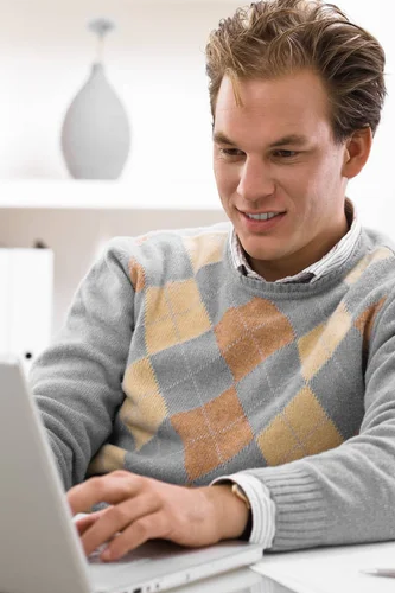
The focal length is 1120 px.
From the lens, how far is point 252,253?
1473mm

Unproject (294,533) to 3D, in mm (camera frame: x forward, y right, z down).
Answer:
(1093, 95, 230)

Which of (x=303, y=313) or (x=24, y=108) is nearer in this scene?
(x=303, y=313)

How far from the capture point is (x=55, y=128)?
2746mm

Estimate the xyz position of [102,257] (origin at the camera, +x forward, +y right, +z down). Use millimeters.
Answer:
(1614, -137, -56)

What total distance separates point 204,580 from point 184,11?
2022 mm

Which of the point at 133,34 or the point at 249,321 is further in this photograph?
the point at 133,34

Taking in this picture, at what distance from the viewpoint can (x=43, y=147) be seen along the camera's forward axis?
2745 millimetres

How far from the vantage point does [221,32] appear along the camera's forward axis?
151 cm

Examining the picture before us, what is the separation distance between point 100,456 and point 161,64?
152 cm

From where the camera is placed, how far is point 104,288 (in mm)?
1580

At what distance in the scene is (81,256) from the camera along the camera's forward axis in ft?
9.10

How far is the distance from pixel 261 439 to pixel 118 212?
148 cm

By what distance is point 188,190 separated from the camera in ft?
8.59

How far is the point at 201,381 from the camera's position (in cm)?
147

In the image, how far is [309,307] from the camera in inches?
57.3

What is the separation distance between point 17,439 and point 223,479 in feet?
1.07

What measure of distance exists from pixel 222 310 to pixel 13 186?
3.86 ft

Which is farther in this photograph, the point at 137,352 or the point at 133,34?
the point at 133,34

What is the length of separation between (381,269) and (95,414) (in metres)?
0.42

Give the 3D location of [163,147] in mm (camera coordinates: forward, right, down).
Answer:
(2799, -86, -373)
